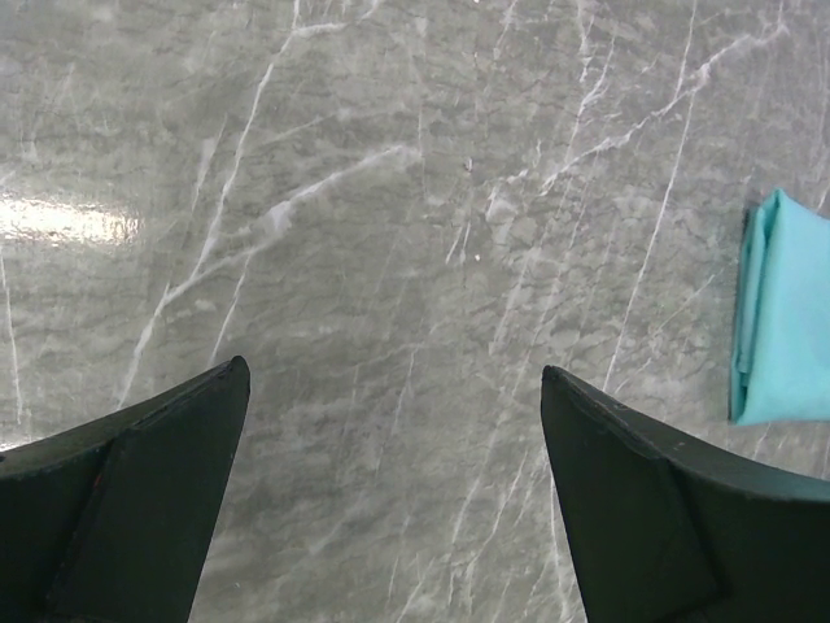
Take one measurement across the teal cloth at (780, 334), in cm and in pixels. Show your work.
True span ≈ 20.4 cm
Opposite edges: (780, 190), (780, 419)
Apparent span = 419 - 190 = 229 px
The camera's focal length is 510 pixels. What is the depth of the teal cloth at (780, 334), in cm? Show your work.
Distance = focal length × true span / apparent span = 510 × 20.4 / 229 = 45.4 cm
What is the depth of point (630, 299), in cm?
37.6
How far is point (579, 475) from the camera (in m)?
0.12
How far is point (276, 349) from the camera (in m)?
0.25
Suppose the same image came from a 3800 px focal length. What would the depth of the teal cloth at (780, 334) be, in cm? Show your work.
Distance = focal length × true span / apparent span = 3800 × 20.4 / 229 = 338.5 cm
